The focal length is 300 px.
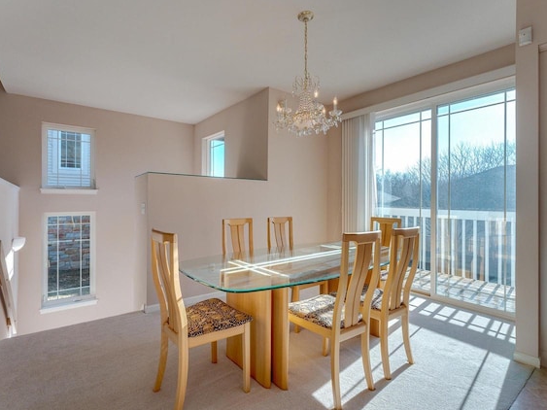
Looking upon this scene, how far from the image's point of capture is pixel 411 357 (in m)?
2.27

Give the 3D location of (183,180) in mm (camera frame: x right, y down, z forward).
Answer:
(-1079, -294, 3521)

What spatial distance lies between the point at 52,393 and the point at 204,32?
9.92 ft

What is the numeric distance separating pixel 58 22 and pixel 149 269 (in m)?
2.45

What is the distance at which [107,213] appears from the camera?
4.83 metres

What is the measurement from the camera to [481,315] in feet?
10.5

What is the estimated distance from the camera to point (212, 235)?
150 inches

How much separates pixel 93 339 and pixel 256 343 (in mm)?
1536

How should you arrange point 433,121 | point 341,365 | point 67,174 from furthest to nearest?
point 67,174, point 433,121, point 341,365

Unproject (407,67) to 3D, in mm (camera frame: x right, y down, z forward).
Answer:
(1551, -1598, 3556)

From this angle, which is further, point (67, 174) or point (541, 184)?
point (67, 174)

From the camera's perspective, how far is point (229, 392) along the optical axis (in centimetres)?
187

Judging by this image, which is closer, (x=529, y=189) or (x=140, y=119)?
(x=529, y=189)

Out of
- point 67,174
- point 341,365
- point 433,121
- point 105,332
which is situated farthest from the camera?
point 67,174

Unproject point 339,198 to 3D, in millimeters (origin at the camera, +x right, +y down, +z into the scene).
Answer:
(999, -96, 4621)

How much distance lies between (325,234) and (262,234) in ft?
3.72

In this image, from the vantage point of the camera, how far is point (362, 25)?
106 inches

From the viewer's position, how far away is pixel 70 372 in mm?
2035

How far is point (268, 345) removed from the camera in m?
1.94

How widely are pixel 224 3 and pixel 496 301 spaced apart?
152 inches

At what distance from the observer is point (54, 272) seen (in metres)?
4.48

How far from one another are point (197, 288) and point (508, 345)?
121 inches

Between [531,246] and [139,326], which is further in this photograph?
[139,326]
